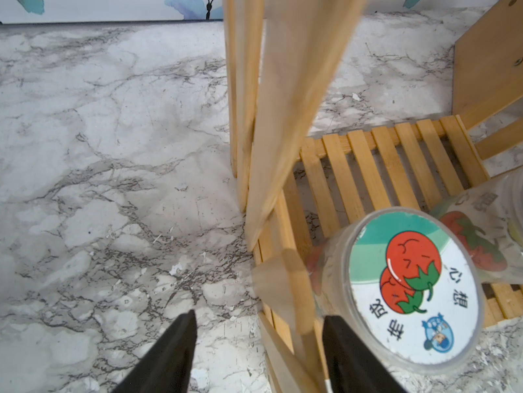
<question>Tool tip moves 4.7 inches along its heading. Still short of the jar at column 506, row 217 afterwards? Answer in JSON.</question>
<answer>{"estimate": false}</answer>
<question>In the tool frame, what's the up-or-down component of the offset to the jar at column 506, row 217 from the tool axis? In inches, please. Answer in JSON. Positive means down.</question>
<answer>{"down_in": -0.3}</answer>
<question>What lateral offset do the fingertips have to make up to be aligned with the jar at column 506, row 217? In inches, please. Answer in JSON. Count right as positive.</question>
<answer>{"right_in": 7.0}</answer>
